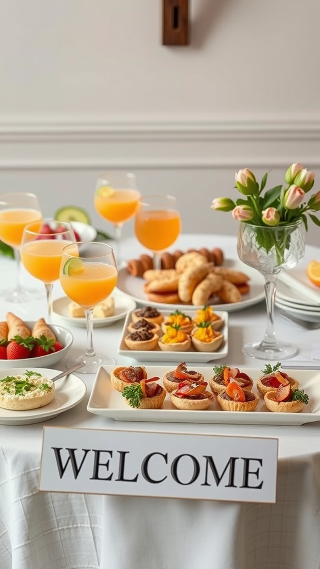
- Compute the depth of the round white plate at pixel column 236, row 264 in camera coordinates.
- 2.09 m
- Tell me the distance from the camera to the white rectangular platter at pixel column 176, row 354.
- 1.62 m
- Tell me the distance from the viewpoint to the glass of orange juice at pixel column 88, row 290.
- 1.59 m
